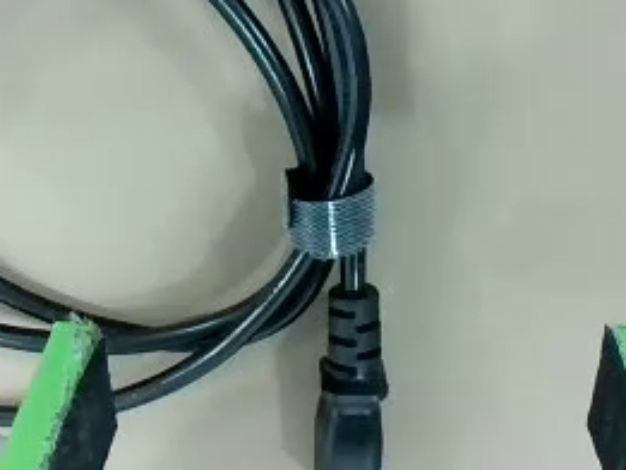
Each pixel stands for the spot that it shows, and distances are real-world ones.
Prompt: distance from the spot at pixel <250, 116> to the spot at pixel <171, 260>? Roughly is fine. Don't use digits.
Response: forty-two millimetres

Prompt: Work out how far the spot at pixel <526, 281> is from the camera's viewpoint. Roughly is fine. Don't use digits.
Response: two hundred twenty-two millimetres

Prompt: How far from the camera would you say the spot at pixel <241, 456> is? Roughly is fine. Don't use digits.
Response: two hundred thirty-four millimetres

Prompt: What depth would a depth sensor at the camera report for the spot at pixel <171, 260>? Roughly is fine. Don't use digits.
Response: two hundred seventeen millimetres

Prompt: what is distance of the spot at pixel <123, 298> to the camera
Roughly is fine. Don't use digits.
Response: two hundred twenty millimetres

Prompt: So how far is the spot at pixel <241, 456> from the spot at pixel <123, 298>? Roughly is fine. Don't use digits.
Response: fifty-five millimetres

